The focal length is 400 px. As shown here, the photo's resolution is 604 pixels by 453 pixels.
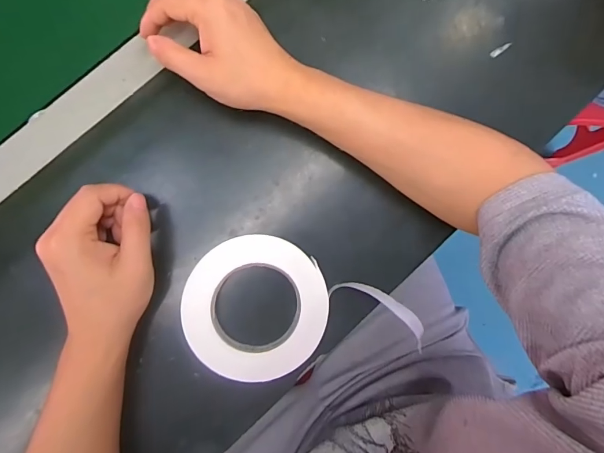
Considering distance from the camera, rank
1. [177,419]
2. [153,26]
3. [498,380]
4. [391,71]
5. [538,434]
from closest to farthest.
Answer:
[538,434], [153,26], [177,419], [391,71], [498,380]

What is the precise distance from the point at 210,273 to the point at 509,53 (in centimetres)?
37.7

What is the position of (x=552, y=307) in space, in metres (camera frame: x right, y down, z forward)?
(0.172, 0.055, 0.271)

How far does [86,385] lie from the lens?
0.31 meters

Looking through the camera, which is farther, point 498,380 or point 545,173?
point 498,380

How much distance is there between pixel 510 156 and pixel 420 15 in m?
0.18

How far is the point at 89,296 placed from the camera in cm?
30.0

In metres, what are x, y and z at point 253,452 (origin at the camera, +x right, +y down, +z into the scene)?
(-0.070, 0.322, 0.563)

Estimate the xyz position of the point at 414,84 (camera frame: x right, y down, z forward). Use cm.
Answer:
(11.6, -14.6, 40.7)

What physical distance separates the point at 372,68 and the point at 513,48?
150mm

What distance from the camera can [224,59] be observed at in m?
0.31

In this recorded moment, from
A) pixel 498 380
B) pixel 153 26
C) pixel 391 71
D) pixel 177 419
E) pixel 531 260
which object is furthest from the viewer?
pixel 498 380

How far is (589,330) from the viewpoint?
0.807 feet

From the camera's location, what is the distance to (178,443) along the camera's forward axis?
0.37 metres

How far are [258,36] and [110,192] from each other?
0.17 metres

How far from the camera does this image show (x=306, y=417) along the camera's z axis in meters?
0.55

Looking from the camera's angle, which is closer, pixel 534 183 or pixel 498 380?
pixel 534 183

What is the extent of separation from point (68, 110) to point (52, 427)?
271mm

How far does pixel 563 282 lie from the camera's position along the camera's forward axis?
0.900 ft

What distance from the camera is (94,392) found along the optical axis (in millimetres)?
313

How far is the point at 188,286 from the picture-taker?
35.8 centimetres

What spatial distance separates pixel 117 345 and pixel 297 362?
0.15 meters

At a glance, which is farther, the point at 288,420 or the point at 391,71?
the point at 288,420
